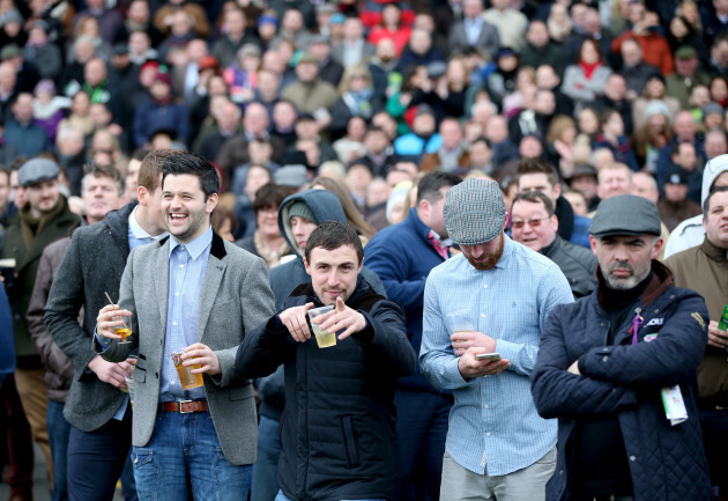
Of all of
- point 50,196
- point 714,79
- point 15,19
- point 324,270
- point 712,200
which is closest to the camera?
point 324,270

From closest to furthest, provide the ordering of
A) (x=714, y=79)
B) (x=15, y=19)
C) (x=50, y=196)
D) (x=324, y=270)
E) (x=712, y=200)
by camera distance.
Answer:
1. (x=324, y=270)
2. (x=712, y=200)
3. (x=50, y=196)
4. (x=714, y=79)
5. (x=15, y=19)

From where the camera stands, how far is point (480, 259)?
390 inches

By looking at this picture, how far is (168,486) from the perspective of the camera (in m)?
9.70

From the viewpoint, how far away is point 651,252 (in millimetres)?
8523

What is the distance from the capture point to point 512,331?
9883 millimetres

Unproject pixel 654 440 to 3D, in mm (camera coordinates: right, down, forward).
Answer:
(1154, 752, 7965)

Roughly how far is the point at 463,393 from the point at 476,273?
61cm

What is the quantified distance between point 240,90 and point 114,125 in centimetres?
200

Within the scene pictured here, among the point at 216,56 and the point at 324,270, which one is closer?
the point at 324,270

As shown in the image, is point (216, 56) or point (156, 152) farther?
point (216, 56)

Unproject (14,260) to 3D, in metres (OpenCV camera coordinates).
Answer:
(-2.70, 0.08, 15.48)

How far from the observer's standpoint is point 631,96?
29375 mm

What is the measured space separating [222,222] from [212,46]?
20.0m

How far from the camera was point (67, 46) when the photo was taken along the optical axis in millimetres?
35937

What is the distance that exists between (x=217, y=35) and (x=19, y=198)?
65.0 ft

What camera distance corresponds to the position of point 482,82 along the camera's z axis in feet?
100

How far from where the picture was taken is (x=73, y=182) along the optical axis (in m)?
27.2

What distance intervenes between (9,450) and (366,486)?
7312 mm

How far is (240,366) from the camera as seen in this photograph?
9.35 meters

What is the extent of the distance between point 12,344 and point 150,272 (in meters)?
2.36

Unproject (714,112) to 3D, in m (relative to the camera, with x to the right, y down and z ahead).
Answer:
(4.85, -1.90, 27.77)

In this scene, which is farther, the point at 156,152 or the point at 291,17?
the point at 291,17
